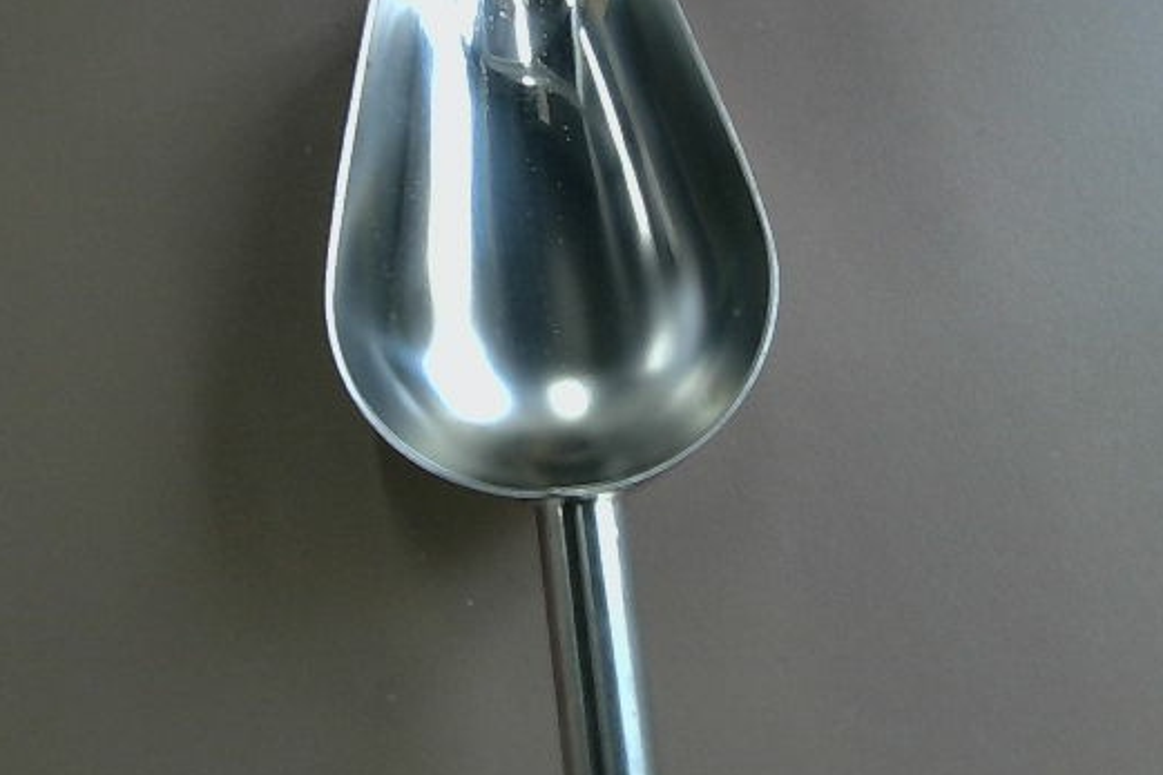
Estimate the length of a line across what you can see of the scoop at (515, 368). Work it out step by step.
Physical size ~ 8.7 cm
Edges: (340, 368), (757, 368)
Size in the image = 757 - 340 = 417 px
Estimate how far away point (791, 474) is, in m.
0.252
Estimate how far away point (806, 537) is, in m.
0.249
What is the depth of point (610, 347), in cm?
23.7
